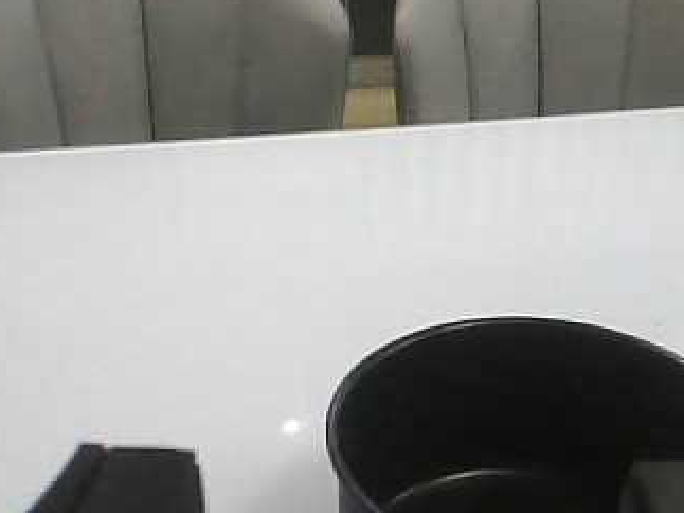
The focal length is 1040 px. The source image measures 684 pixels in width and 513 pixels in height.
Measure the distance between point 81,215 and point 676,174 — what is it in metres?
0.485

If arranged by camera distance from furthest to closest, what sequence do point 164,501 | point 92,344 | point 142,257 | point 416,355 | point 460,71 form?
point 460,71, point 142,257, point 92,344, point 416,355, point 164,501

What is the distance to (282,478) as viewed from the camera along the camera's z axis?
0.510 m

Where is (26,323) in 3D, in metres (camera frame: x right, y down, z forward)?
(-0.191, 0.041, 0.649)

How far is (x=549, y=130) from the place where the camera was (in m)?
0.968

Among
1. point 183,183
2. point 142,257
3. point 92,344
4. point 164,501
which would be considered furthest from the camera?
point 183,183

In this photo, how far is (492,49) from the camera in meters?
1.407

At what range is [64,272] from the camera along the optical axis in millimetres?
708

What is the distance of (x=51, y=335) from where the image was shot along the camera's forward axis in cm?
63.7

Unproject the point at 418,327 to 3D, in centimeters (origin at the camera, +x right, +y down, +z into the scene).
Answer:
(4.8, 4.4, 64.4)

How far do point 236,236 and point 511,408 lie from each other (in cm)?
32.8

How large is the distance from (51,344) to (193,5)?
0.808 m

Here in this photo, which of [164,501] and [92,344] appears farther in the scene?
[92,344]

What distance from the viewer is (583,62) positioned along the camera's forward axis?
1.434 metres

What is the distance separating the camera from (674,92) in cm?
139.8

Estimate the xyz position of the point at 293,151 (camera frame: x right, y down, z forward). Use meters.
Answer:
(-0.042, -0.091, 0.914)

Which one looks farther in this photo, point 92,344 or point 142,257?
point 142,257

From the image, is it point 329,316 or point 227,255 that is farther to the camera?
point 227,255

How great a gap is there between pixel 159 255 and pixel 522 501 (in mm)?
348

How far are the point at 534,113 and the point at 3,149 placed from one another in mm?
702

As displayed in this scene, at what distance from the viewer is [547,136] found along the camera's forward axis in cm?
95.0

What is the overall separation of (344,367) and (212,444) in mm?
99

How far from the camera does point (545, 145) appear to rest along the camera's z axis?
0.928 m
